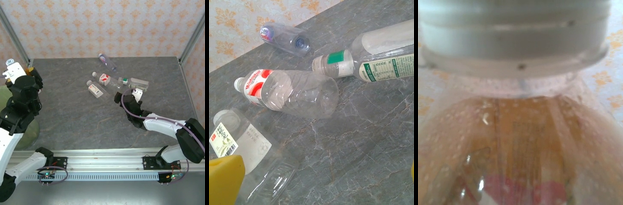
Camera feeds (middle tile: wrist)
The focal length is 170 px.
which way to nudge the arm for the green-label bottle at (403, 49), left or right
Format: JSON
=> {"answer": "right"}
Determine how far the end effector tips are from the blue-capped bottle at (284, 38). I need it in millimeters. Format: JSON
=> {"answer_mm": 318}
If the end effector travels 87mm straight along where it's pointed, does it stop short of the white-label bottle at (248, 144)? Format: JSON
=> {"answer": true}
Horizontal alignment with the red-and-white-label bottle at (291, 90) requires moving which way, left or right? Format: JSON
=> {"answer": "left"}
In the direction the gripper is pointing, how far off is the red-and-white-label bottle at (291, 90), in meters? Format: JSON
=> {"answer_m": 0.151}
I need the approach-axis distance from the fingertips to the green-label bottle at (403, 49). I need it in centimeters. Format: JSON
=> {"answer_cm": 13.2}
